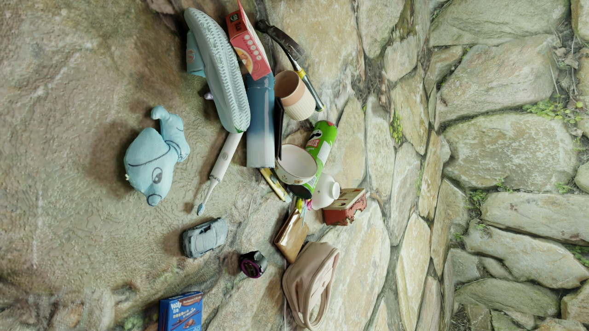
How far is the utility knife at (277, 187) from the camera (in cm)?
103.9
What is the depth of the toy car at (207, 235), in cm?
81.1
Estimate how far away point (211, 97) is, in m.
0.837
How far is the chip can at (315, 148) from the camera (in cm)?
114.5
